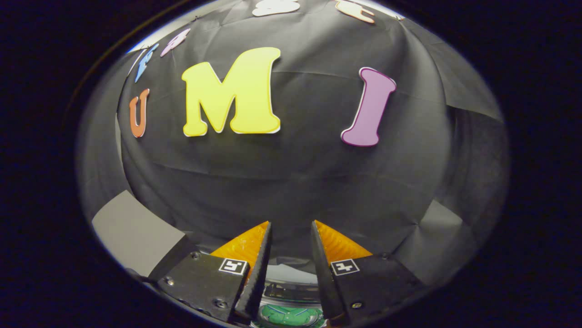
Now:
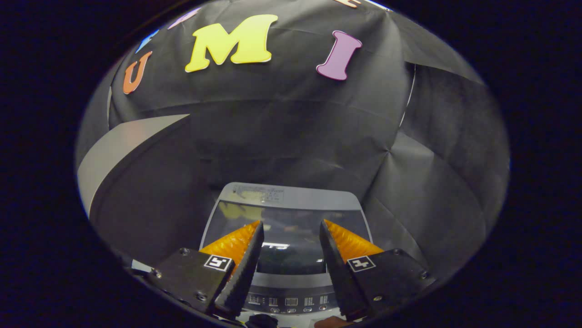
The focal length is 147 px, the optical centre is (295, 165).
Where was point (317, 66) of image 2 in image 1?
[342, 133]
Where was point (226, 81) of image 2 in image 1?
[232, 154]
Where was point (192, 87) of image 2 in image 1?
[196, 154]
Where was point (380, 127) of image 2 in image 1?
[412, 197]
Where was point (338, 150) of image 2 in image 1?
[364, 222]
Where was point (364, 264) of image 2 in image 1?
on the gripper
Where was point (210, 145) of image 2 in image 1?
[226, 214]
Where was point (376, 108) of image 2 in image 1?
[409, 177]
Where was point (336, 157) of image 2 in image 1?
[361, 229]
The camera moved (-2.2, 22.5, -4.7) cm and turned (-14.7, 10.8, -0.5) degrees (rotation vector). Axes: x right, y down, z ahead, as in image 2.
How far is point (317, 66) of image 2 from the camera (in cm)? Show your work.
Same point in image 1: (342, 133)
Lens distortion: too large to triangulate
Depth ≈ 44.1 cm
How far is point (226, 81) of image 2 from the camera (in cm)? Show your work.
Same point in image 1: (232, 154)
Lens distortion: too large to triangulate
Depth ≈ 44.0 cm
